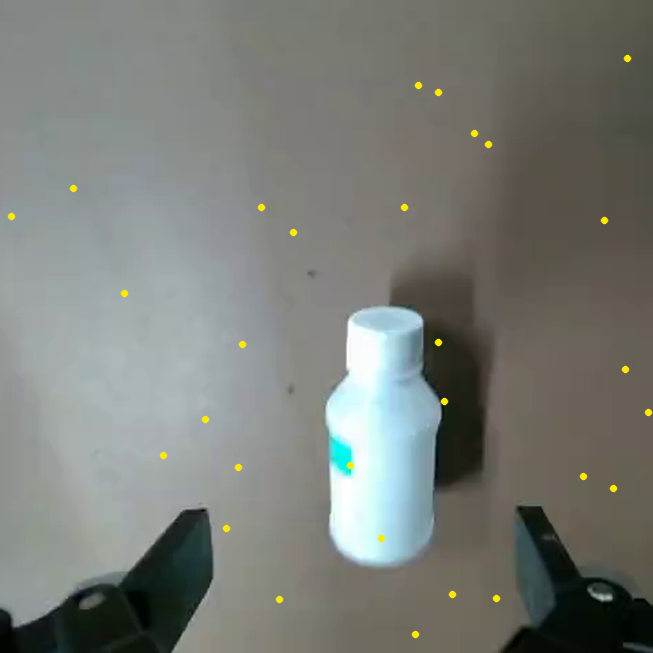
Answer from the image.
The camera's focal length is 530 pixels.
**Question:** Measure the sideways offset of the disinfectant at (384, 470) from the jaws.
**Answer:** 0.004 m right.

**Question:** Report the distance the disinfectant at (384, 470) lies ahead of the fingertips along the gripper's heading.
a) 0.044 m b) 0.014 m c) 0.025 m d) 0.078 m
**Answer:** a

